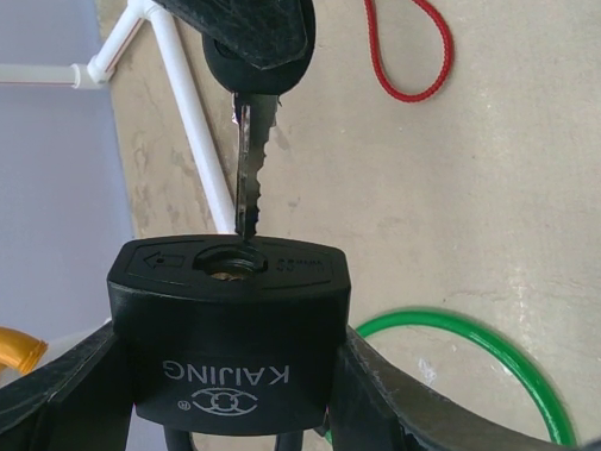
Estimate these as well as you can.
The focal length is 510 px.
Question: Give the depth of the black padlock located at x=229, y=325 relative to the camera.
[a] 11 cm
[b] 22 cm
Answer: a

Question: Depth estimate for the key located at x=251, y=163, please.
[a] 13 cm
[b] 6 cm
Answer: a

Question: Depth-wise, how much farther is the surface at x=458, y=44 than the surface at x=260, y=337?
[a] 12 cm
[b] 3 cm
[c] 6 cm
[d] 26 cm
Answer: d

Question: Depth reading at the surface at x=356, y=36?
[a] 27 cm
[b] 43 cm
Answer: b

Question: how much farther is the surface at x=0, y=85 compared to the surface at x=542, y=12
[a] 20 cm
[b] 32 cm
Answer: b

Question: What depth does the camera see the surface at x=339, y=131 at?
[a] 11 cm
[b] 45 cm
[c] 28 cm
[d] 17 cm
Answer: b

